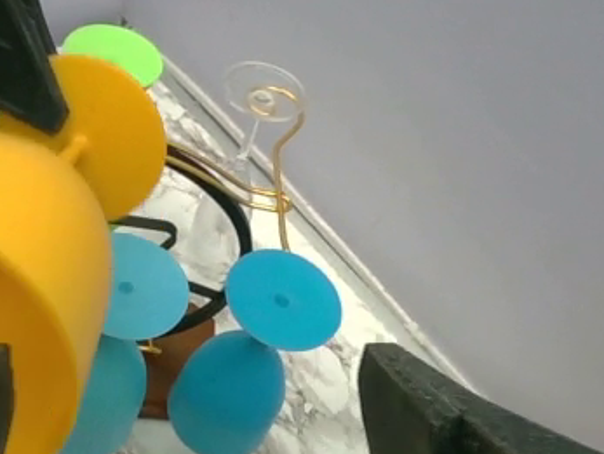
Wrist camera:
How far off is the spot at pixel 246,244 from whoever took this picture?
It's about 52.9 centimeters away.

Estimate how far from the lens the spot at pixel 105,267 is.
Around 18.0 centimeters.

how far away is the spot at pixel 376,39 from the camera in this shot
I'd estimate 71.1 centimeters.

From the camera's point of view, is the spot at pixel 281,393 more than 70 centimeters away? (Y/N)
N

